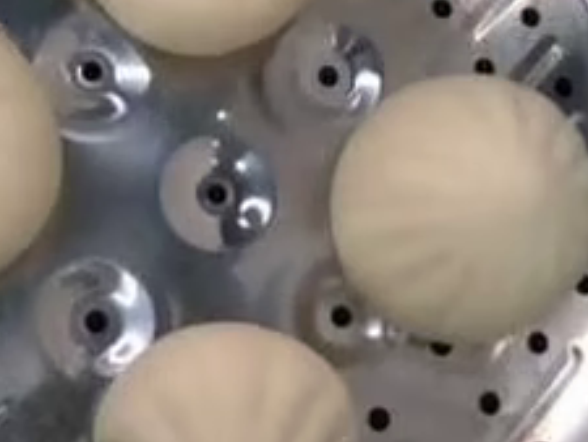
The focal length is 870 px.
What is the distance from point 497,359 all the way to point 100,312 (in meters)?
0.12

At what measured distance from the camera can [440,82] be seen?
0.25 metres

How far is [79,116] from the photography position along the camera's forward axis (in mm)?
247

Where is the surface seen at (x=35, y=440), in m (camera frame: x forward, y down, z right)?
(0.229, 0.060, -0.071)

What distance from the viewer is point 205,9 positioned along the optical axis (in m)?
0.23

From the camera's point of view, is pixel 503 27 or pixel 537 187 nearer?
pixel 537 187

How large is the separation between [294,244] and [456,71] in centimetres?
7.2

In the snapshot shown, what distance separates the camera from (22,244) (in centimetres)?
21.4

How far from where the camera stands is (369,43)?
0.889ft

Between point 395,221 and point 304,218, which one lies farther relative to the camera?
point 304,218

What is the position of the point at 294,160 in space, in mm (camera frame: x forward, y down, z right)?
(264, -18, -1)

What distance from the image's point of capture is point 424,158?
0.755 ft

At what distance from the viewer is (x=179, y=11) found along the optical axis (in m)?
0.23

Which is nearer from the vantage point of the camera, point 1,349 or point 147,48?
point 1,349

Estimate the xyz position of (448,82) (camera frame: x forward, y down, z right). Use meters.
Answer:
(0.247, -0.037, 0.041)

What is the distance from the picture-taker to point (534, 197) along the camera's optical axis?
8.68 inches

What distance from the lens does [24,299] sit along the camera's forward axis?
234 millimetres

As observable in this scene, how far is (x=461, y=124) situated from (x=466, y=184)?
19 millimetres

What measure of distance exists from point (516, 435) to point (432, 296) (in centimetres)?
6.3

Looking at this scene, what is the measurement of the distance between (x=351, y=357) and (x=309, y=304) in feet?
0.07

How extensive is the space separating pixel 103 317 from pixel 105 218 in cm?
2.9
